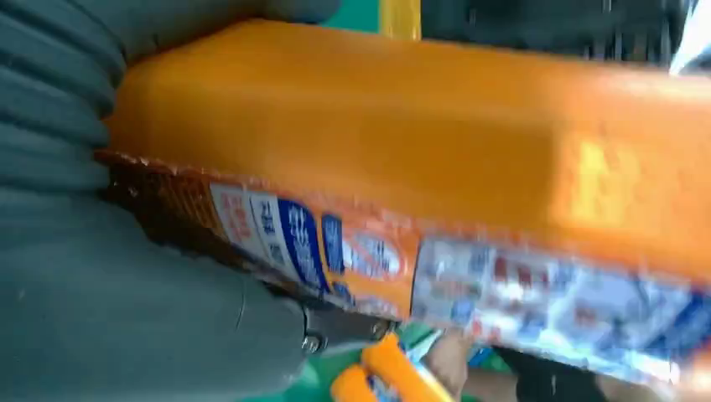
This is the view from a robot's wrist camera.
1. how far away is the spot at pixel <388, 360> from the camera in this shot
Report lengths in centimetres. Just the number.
61.4
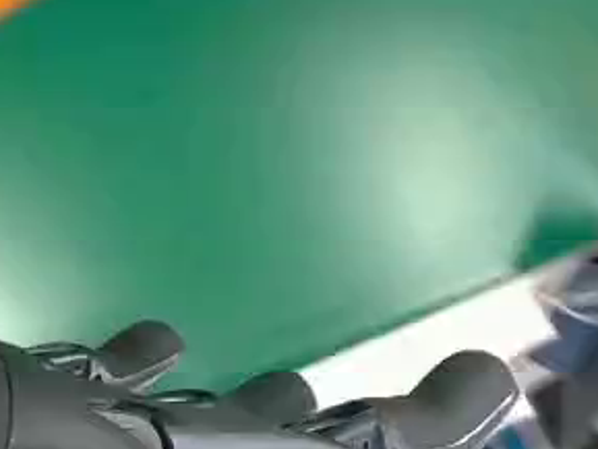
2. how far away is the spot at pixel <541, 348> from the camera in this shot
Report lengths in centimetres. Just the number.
104.5
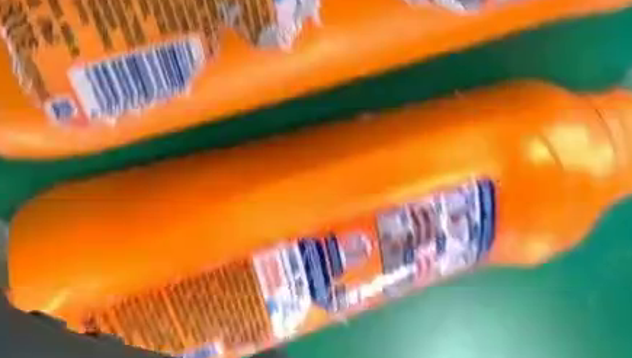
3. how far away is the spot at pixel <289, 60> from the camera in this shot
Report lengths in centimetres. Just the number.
17.7
